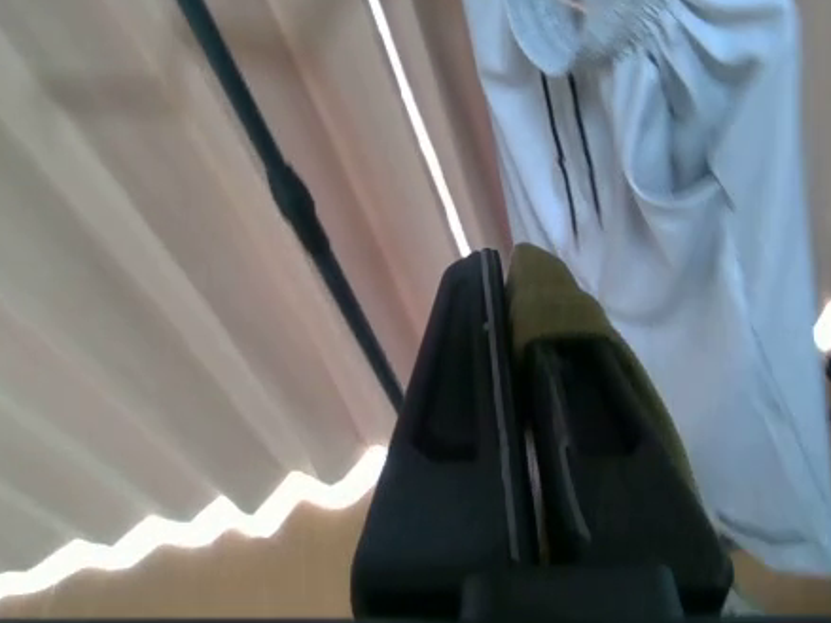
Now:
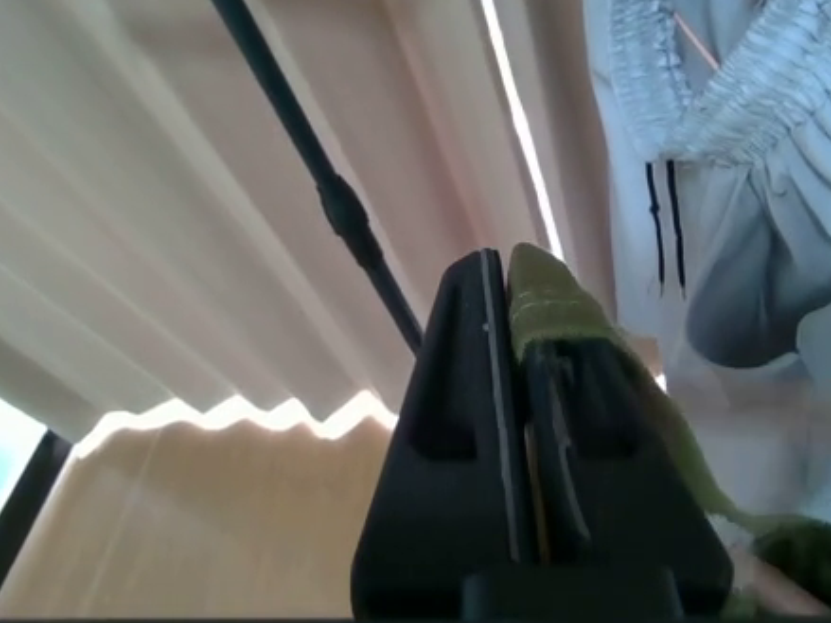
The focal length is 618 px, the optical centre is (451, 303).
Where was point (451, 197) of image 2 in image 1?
[366, 234]
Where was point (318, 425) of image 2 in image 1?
[249, 521]
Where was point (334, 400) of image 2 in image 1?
[263, 488]
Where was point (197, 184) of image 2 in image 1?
[110, 255]
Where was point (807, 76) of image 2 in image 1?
out of view
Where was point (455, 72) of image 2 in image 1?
[361, 106]
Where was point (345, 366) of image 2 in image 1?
[271, 447]
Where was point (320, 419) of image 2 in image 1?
[251, 513]
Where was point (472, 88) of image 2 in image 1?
[378, 118]
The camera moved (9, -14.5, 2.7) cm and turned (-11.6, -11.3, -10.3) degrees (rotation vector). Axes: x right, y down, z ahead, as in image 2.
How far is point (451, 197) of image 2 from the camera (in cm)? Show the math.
In image 1: (366, 234)
Lens distortion: small
Corrected for the turn = (366, 234) rotated by (11.6, 11.3, 10.3) degrees = (513, 100)
Parallax in y = 100 - 197 = -97 px
Pixels from centre = 100 - 303 = -203 px
Depth = (focal length × move down - pixels from centre × move ahead) / parallax = (618 × (-14.5) - (-203) × 2.7) / (-97) = (-8961 - (-548.1)) / (-97) = -8412.9 / (-97) = 86.7 cm
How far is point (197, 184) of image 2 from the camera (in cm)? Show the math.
In image 1: (110, 255)
Lens distortion: small
Corrected for the turn = (110, 255) rotated by (11.6, 11.3, 10.3) degrees = (268, 87)
Parallax in y = 87 - 184 = -97 px
Pixels from centre = 87 - 303 = -216 px
Depth = (focal length × move down - pixels from centre × move ahead) / parallax = (618 × (-14.5) - (-216) × 2.7) / (-97) = (-8961 - (-583.2)) / (-97) = -8377.8 / (-97) = 86.4 cm
